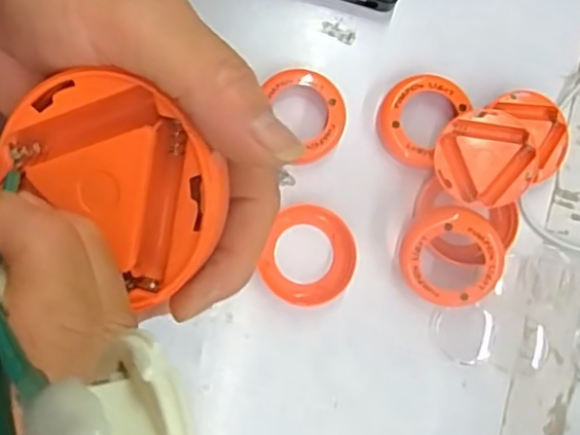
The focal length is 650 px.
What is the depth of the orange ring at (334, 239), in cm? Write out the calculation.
Opposite edges: (306, 203), (306, 307)
Physical size ~ 7.2 cm
Size in pixels = 307 - 203 = 104 px
Depth = focal length * physical size / size in pixels = 650 * 7.2 / 104 = 45.0 cm
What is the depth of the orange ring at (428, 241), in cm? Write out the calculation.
Opposite edges: (397, 255), (506, 255)
Physical size ~ 7.2 cm
Size in pixels = 506 - 397 = 109 px
Depth = focal length * physical size / size in pixels = 650 * 7.2 / 109 = 42.9 cm
